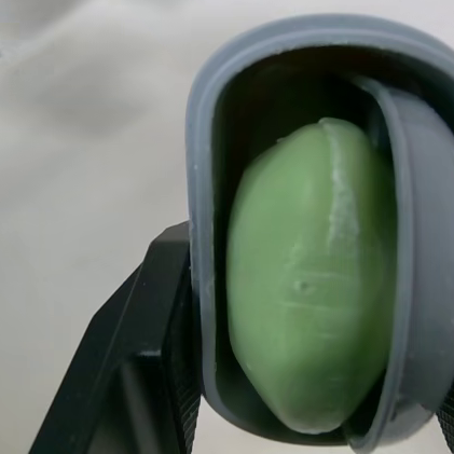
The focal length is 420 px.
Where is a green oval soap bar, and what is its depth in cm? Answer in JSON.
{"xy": [308, 280], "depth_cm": 5.5}
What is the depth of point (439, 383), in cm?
5.8
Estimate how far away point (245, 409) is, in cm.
7.0
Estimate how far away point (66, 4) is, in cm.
20.5
